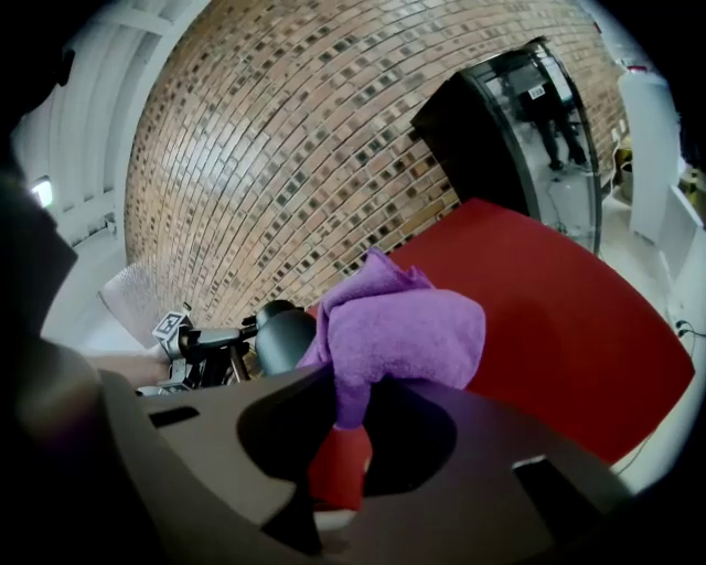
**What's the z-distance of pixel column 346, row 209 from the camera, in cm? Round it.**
Approximately 71 cm.

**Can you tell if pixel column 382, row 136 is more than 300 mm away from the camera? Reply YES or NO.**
YES.

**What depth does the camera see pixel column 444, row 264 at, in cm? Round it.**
Approximately 35 cm.

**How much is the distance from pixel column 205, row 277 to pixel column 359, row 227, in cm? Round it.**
Approximately 117 cm.

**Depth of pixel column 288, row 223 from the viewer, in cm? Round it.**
Approximately 76 cm.

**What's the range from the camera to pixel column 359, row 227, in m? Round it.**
Approximately 0.76 m.

